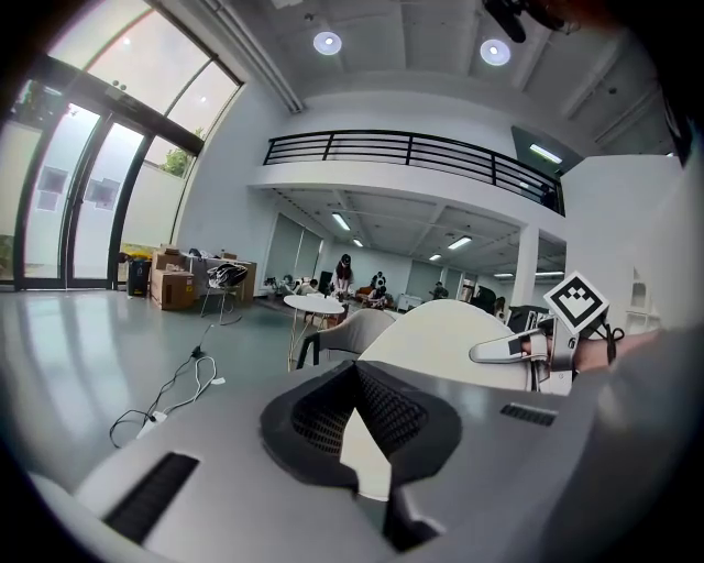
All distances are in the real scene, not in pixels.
The distance of the point at [347, 164] from the point at [308, 147] is about 4 feet.
Of the pair the point at [377, 305] and the point at [240, 243], the one farther out is the point at [377, 305].
The point at [248, 359] and the point at [276, 274] differ in depth, and the closer of them is the point at [248, 359].
Of the point at [266, 333] and the point at [308, 147], the more remote from the camera is the point at [308, 147].
The scene depth at the point at [347, 164] is 8 feet.
